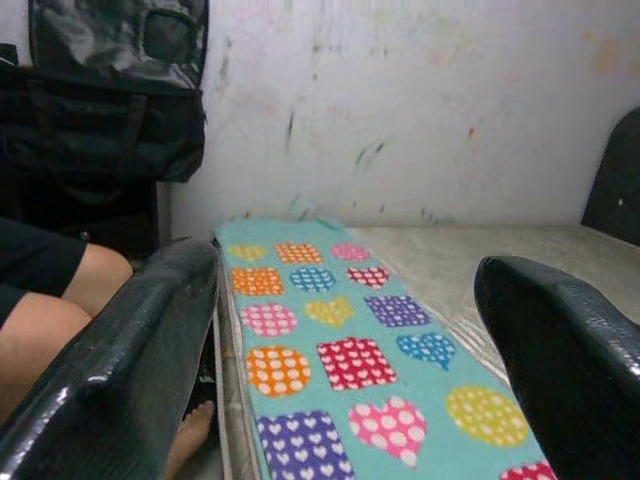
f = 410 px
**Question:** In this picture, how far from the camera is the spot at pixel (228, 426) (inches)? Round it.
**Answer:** 26 inches

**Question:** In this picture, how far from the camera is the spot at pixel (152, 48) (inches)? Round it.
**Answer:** 45 inches

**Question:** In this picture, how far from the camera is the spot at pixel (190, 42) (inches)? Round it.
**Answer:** 46 inches

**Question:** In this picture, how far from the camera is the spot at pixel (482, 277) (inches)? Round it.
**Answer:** 4 inches

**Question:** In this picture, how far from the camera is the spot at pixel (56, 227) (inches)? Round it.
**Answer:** 36 inches

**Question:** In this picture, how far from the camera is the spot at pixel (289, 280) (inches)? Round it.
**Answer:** 41 inches

